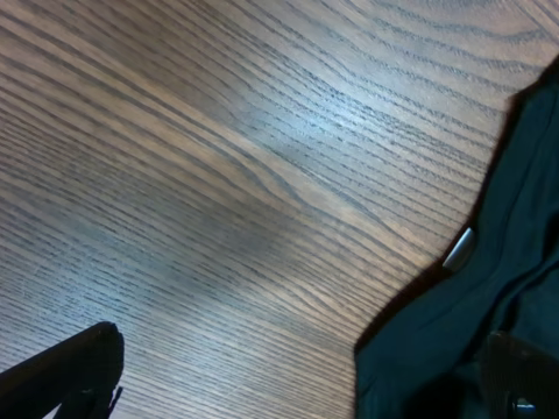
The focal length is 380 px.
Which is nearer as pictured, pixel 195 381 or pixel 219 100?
pixel 219 100

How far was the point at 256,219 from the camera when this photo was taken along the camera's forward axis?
18.7 centimetres

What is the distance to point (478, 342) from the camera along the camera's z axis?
0.727 feet

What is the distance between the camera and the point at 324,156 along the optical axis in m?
0.183

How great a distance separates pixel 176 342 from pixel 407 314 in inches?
4.99

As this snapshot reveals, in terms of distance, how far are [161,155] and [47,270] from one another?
0.076 meters

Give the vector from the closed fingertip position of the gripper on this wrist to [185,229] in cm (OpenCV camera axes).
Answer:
(-5.0, -2.4, 8.9)

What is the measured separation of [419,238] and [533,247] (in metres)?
0.072

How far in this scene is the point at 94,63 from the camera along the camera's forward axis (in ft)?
0.525

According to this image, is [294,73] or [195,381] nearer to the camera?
[294,73]

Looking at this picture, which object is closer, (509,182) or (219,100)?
(219,100)

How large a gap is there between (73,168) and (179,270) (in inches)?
2.59

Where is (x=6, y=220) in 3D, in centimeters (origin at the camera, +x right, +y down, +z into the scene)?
(-11.9, 0.5, 17.2)

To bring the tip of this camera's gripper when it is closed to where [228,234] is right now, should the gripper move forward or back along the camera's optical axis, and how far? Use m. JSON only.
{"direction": "forward", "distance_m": 0.092}

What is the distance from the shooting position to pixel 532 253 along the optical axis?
0.210 metres

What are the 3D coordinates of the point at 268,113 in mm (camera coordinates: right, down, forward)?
(-5, -44, 174)

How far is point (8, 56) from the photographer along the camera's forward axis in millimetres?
156

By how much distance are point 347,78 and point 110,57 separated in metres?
0.103

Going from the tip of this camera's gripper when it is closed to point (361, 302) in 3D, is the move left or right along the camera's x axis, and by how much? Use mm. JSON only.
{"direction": "right", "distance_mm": 40}

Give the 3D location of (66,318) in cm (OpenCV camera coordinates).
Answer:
(-10.2, 5.3, 18.8)

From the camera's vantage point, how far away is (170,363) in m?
0.203

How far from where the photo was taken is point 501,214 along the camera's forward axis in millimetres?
202

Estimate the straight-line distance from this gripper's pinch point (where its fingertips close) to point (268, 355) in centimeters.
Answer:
12.4

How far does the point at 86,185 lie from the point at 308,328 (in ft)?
0.432

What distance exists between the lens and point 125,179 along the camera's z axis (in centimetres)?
17.4
